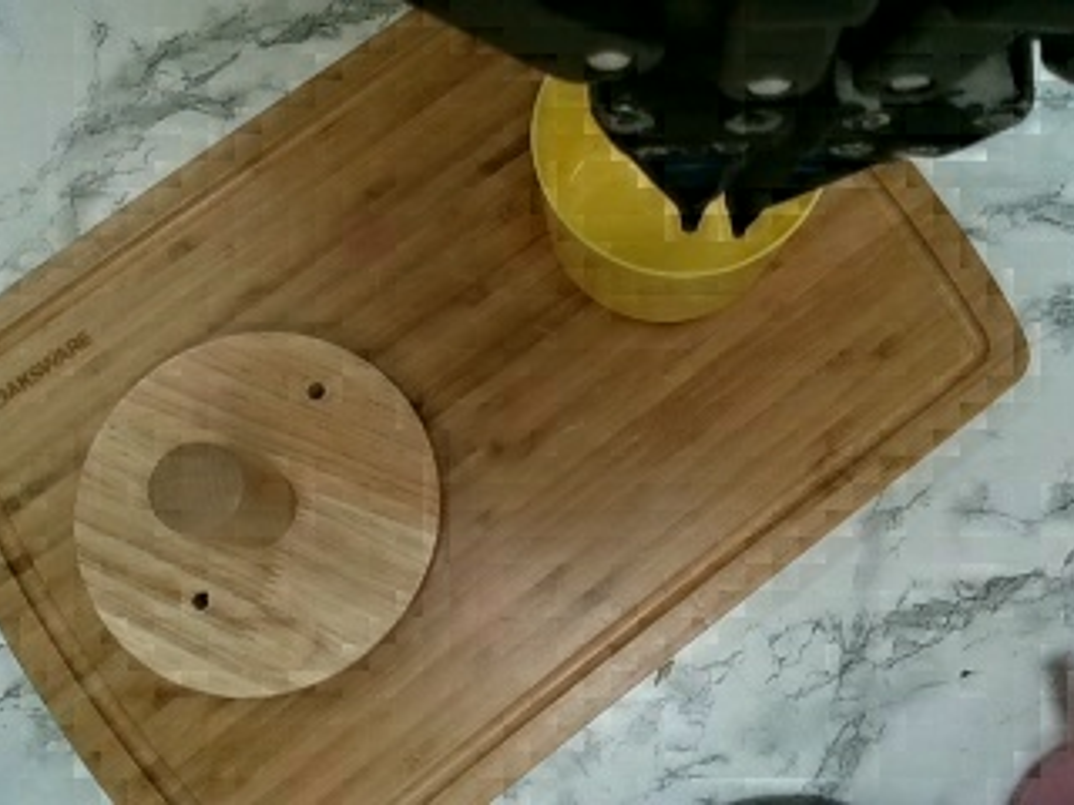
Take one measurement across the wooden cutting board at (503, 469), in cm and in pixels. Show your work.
True span: about 29.8 cm
Edge pixels: (259, 119), (645, 671)
Span in pixels = sqrt((645 - 259)^2 + (671 - 119)^2) = 674 px
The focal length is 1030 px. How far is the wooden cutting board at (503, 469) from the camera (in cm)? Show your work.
Depth = focal length * true span / span in pixels = 1030 * 29.8 / 674 = 45.5 cm
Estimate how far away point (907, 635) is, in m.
0.429
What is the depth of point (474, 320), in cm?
44.5
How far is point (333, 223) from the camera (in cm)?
45.8
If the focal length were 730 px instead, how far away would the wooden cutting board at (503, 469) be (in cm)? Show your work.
Depth = focal length * true span / span in pixels = 730 * 29.8 / 674 = 32.3 cm
